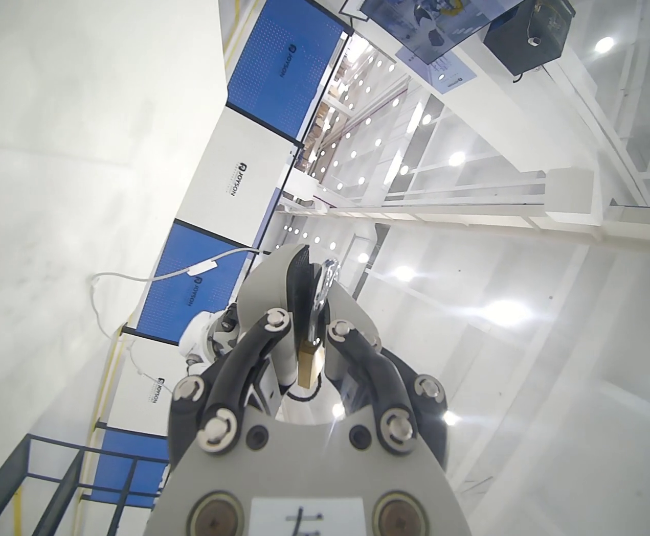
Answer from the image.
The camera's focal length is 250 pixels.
how far between pixel (497, 417) and pixel (270, 240)
In m, please. Round it. Answer: 11.4
Tell me the distance between pixel (525, 226) and pixel (455, 213). In m, please. Round it. Answer: 1.6
Could you estimate how far pixel (525, 226) is from the camera? In m, please. Round it. Answer: 5.6
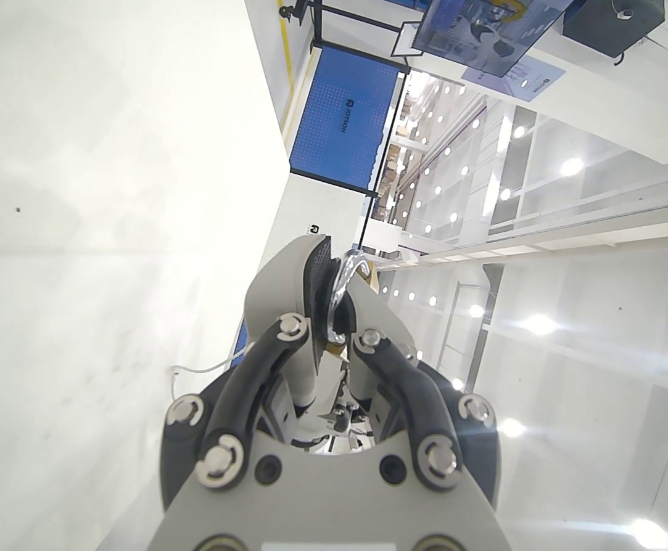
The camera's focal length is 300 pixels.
how far between pixel (279, 89) and pixel (561, 406)
In m, please. Round it. Answer: 7.8
Tell me the distance between pixel (254, 57) and pixel (454, 159). In m, please. Round it. Answer: 8.8
Could you estimate how far pixel (528, 453) is from the camera? In m, please. Round it. Answer: 6.4
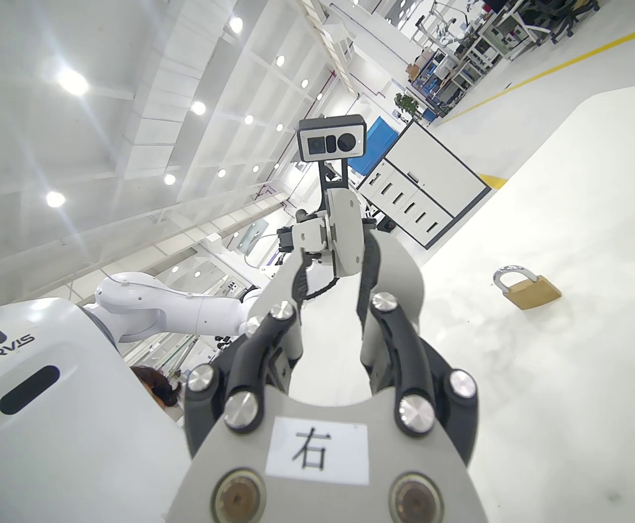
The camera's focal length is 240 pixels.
how far between pixel (154, 162) and pixel (114, 208)
In m, please. Round it. Answer: 1.0
Tell me the distance between pixel (325, 59) and pixel (374, 81). In m, please. Round it. Answer: 1.3
Could you estimate how far pixel (92, 46) is from the camera? In m, please. Round it. Answer: 2.1
